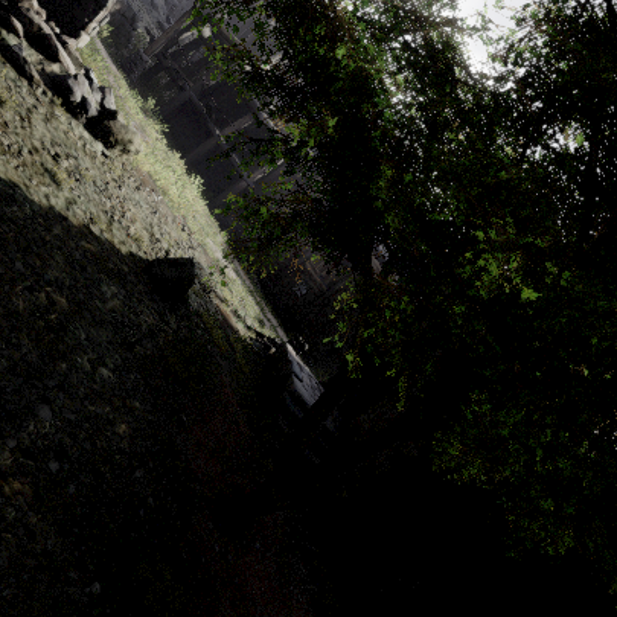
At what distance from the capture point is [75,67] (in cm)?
1206

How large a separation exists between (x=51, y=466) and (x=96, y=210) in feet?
21.5

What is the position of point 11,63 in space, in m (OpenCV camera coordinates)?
(-6.25, -5.08, 10.23)

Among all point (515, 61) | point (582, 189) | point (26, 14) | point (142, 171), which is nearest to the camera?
point (515, 61)

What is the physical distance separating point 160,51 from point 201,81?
229cm

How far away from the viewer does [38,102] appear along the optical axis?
1046 centimetres

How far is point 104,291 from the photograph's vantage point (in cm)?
851

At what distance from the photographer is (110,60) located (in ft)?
64.0

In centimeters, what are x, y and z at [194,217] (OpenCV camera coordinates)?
(-437, -334, 1842)

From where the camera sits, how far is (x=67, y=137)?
10.9 metres

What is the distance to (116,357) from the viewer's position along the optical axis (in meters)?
7.64

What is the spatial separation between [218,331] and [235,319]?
298cm

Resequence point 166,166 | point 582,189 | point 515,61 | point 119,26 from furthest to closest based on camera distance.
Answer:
point 119,26, point 166,166, point 582,189, point 515,61

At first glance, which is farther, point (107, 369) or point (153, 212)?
point (153, 212)

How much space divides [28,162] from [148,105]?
41.7 feet

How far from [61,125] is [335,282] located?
1844cm

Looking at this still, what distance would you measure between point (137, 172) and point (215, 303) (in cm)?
451

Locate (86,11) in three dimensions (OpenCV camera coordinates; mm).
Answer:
(-5991, -7835, 13348)

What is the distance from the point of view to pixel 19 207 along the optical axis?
7.52 meters

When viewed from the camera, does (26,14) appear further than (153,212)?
No

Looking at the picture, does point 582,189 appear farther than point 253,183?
No

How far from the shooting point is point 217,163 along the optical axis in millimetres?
25954

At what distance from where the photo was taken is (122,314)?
341 inches
